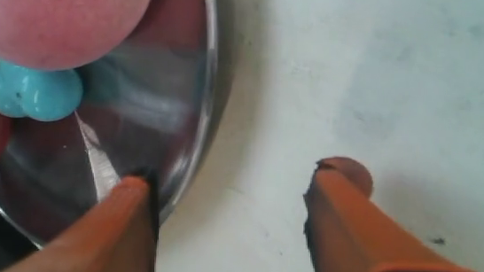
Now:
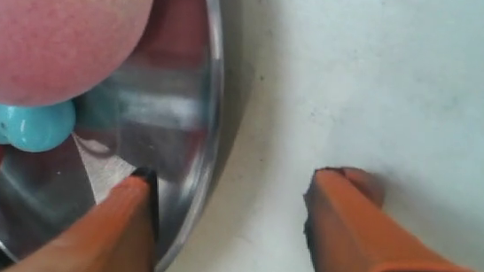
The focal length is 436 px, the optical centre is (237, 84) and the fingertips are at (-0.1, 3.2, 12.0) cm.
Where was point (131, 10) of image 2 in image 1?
out of view
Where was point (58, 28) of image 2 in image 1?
out of view
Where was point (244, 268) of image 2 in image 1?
[236, 217]
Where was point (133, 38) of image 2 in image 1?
[139, 9]
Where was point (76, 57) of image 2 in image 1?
[94, 20]
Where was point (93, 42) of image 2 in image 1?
[107, 8]
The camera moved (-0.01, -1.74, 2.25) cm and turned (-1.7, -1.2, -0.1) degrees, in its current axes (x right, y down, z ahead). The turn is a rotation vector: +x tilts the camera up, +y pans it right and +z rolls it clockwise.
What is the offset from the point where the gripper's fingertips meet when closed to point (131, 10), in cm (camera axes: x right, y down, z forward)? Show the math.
In image 1: out of view, so can't triangulate
Depth ≈ 12.3 cm
Right of the camera = (x − centre x) × depth ÷ focal length = (131 − 237) × 12.3 ÷ 436 = -3.0 cm
Down from the camera = (y − centre y) × depth ÷ focal length = (10 − 84) × 12.3 ÷ 436 = -2.1 cm
Offset = (right, down, depth) − fingertips = (-3.0, -2.1, 12.3) − (-0.1, 3.2, 12.0) = (-2.9, -5.3, 0.3) cm
If I closed now, would that point be between the fingertips? no
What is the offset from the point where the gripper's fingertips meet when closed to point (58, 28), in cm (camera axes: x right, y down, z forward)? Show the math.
In image 1: out of view, so can't triangulate
Depth ≈ 11.1 cm
Right of the camera = (x − centre x) × depth ÷ focal length = (58 − 237) × 11.1 ÷ 436 = -4.6 cm
Down from the camera = (y − centre y) × depth ÷ focal length = (28 − 84) × 11.1 ÷ 436 = -1.4 cm
Offset = (right, down, depth) − fingertips = (-4.6, -1.4, 11.1) − (-0.1, 3.2, 12.0) = (-4.5, -4.6, -0.9) cm
If I closed now, would that point be between the fingertips? no
